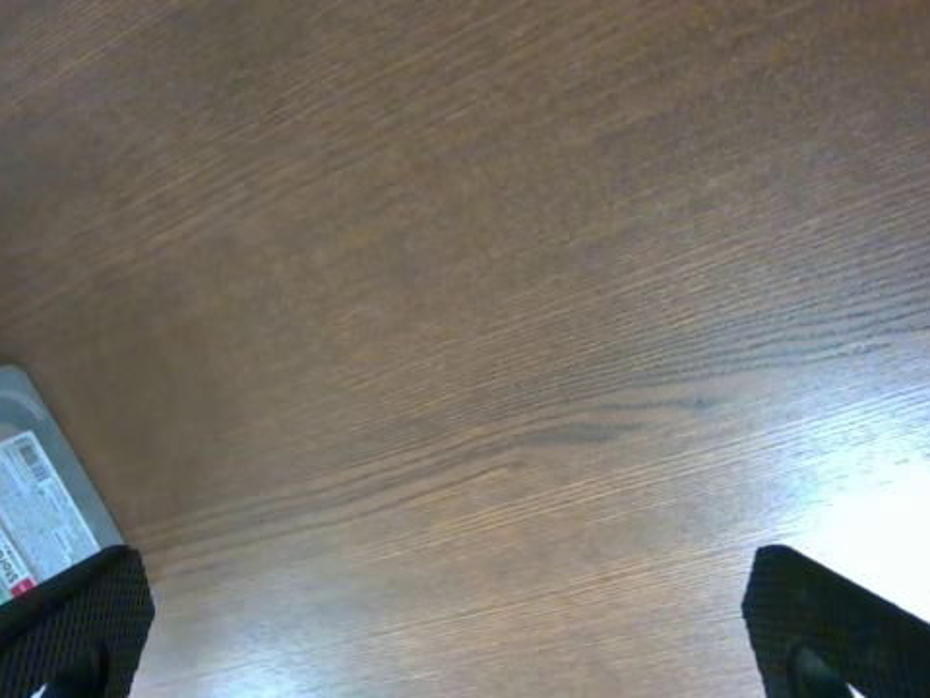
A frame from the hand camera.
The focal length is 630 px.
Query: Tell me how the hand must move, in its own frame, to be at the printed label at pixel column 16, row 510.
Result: left: 0.217 m / down: 0.136 m / forward: 0.180 m
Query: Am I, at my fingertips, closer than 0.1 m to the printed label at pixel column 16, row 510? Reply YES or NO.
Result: NO
